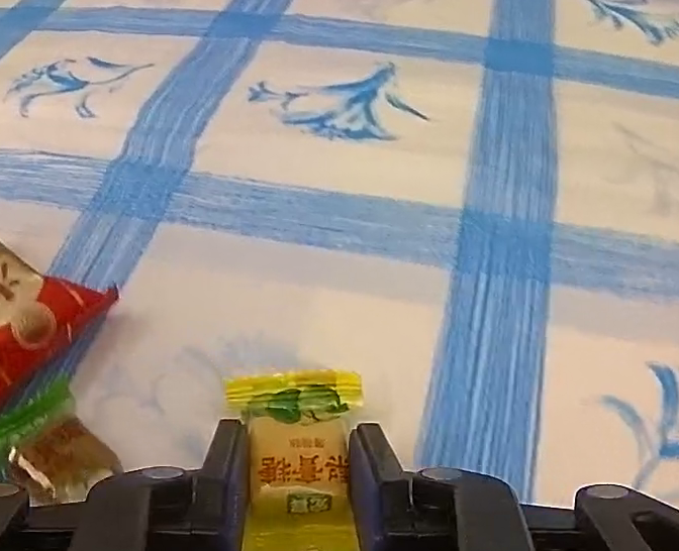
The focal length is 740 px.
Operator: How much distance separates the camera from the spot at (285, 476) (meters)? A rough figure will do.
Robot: 0.13
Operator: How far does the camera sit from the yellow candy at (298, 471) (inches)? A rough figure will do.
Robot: 5
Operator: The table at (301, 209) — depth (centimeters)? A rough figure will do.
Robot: 23
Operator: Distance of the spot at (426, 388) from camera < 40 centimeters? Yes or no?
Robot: Yes.
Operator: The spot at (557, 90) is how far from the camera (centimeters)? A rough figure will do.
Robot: 28
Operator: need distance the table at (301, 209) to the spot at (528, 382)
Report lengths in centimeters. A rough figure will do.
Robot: 9
